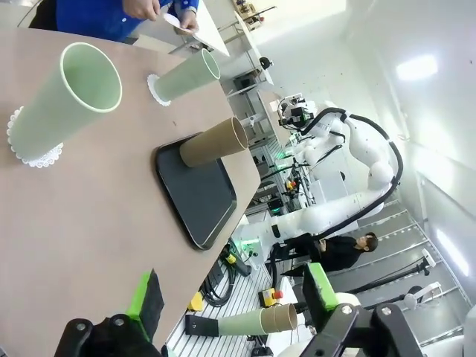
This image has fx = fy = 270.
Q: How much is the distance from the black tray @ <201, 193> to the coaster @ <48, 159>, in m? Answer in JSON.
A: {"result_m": 0.419}
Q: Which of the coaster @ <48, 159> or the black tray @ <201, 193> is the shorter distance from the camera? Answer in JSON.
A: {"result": "coaster"}
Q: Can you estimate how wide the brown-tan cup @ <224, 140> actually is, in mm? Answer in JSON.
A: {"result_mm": 70}
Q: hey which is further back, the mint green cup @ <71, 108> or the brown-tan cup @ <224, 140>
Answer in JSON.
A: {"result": "brown-tan cup"}
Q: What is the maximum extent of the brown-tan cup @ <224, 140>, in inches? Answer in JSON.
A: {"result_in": 6.5}
